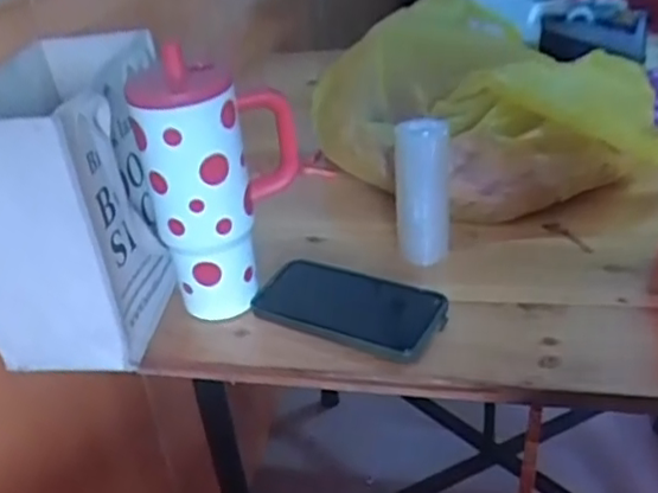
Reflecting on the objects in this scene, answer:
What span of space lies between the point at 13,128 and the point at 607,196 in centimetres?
59.8

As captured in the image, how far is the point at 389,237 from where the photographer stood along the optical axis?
745 millimetres

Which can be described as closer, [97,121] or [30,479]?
[97,121]

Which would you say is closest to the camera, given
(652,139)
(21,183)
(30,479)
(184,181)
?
(21,183)

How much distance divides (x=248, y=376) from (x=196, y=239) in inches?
4.75

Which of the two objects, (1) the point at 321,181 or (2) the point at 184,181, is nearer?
(2) the point at 184,181

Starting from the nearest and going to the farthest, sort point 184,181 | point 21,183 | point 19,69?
point 21,183, point 184,181, point 19,69

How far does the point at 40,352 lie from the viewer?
587mm

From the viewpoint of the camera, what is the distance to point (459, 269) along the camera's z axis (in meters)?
0.681

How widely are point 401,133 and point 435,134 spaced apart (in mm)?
45

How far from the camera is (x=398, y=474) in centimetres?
139.3

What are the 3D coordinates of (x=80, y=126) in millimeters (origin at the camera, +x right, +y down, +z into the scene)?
(-184, -89, 523)

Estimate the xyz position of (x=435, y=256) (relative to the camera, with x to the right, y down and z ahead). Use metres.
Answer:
(0.122, 0.012, 0.834)

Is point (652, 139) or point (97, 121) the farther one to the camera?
point (652, 139)

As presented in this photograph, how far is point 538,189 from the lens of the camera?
0.737 meters

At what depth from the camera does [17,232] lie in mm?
529

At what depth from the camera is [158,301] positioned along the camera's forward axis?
0.662 meters

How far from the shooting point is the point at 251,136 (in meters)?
0.907

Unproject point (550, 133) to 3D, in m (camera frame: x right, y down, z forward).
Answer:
(0.216, -0.111, 0.720)

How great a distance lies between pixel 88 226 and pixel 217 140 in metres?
0.118

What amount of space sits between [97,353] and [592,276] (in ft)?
1.433

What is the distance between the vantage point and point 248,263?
633 mm
